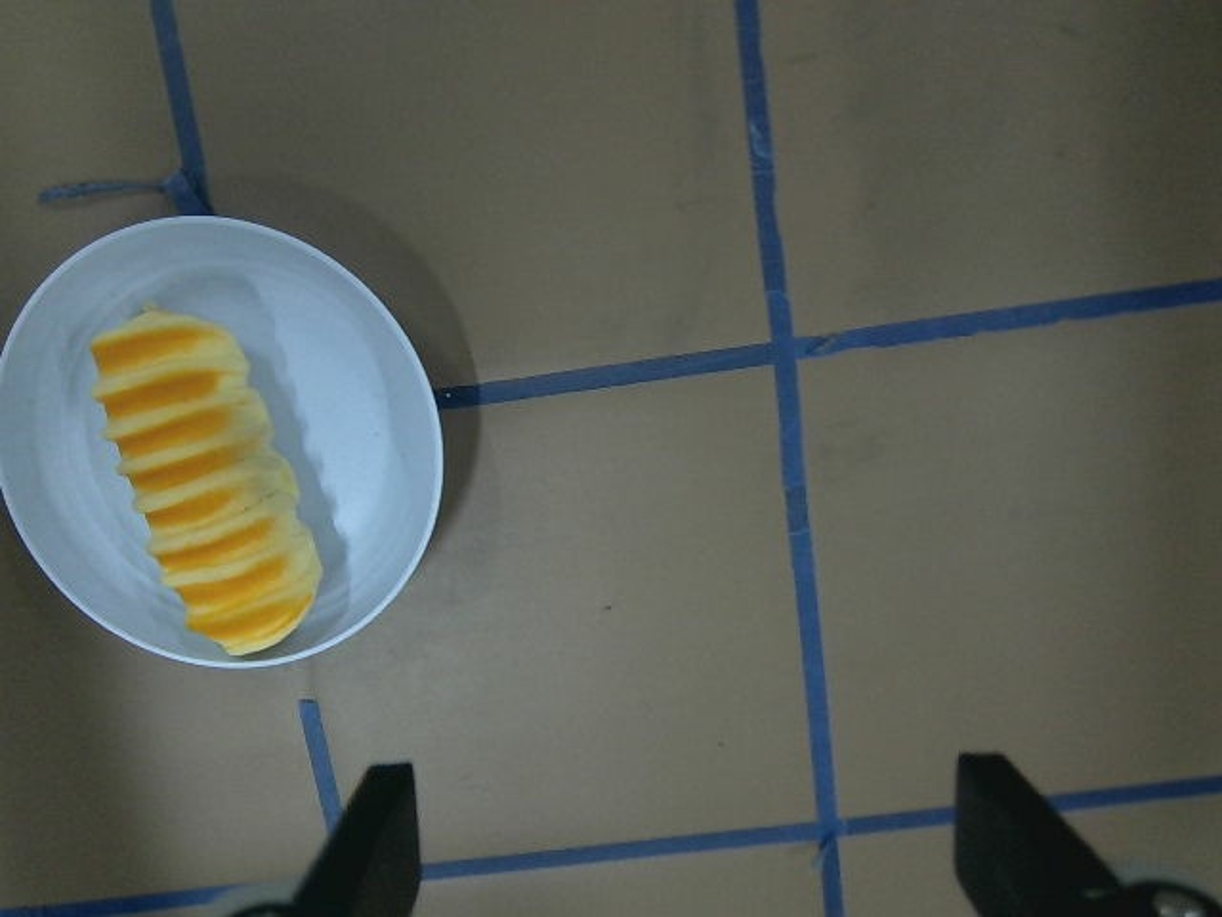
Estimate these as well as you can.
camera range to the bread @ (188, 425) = 37 cm.
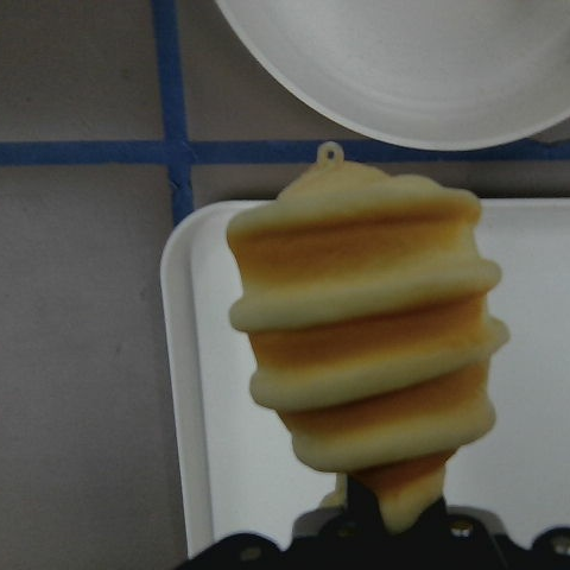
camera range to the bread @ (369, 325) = 11 cm.
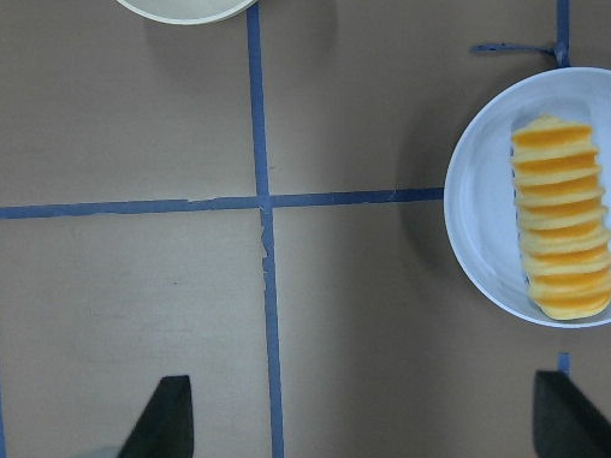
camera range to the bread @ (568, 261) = 41 cm.
